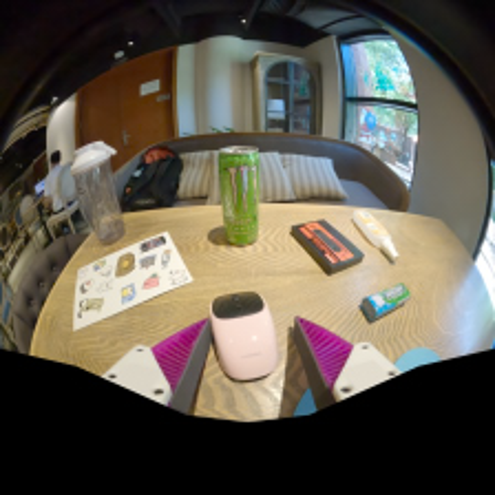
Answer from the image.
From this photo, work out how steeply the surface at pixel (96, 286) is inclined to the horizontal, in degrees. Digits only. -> 0
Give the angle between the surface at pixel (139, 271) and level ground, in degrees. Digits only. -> 0
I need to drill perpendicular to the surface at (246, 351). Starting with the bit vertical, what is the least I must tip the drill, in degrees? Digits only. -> 31
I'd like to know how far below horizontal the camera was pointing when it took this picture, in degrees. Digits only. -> 38
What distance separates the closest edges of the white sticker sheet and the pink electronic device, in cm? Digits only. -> 8.8
